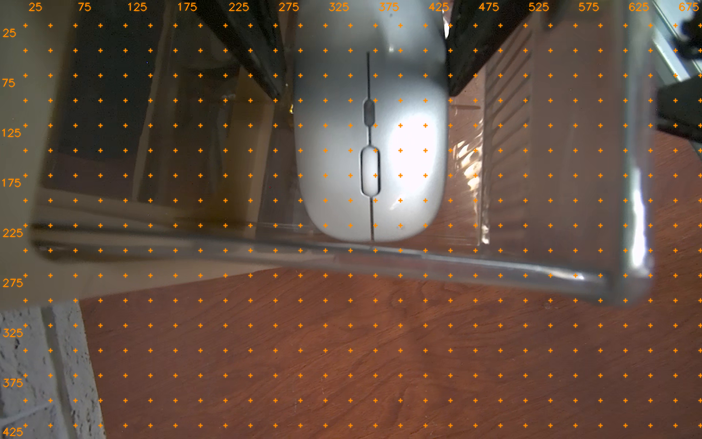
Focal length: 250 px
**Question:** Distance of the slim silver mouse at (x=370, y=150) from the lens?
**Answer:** 0.084 meters

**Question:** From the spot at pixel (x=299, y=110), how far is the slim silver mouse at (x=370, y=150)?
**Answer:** 0.029 meters

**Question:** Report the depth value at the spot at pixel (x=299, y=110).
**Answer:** 0.088 meters

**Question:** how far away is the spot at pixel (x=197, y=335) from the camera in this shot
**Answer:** 0.292 meters

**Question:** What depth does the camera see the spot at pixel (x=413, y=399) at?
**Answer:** 0.238 meters

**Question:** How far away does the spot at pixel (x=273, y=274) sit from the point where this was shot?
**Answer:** 0.281 meters

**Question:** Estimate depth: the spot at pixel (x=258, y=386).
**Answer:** 0.270 meters

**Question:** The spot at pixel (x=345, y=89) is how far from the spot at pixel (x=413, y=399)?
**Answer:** 0.260 meters

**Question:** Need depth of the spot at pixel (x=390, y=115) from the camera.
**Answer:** 0.083 meters

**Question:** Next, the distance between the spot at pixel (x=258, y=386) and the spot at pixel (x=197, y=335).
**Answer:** 0.095 meters

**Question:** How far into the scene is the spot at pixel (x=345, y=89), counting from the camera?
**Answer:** 0.083 meters

